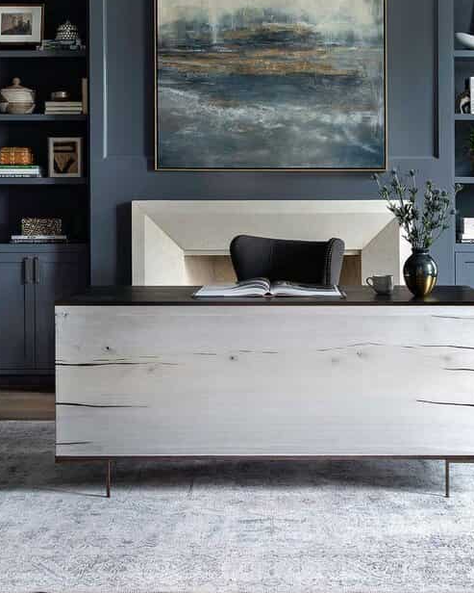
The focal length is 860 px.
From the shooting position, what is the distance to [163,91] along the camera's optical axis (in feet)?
16.7

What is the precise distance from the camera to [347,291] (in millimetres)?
3691

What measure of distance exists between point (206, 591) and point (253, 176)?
3.02 meters

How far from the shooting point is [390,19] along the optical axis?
16.5 feet

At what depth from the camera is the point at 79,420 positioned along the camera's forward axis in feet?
11.0

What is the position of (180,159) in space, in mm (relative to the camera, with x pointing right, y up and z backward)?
(-340, 820, -5137)

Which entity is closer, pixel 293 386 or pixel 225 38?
pixel 293 386

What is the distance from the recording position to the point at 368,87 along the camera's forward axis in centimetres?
506

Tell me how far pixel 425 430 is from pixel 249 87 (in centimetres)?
259

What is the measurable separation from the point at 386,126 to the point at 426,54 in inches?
20.0

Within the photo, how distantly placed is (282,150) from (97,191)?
1.14 meters

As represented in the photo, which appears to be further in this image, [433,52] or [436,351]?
[433,52]

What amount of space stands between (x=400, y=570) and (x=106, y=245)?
10.0ft

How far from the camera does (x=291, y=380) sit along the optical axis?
3280 mm

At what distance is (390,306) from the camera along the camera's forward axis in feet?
10.6

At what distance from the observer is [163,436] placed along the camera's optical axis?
10.9 ft

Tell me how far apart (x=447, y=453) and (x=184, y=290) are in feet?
4.10

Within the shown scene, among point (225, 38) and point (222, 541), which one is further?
point (225, 38)

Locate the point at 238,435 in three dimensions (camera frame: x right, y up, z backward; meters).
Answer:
(0.01, -0.51, -3.29)

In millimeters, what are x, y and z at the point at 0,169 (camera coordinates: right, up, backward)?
(-1457, 782, -5340)

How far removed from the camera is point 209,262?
5431mm
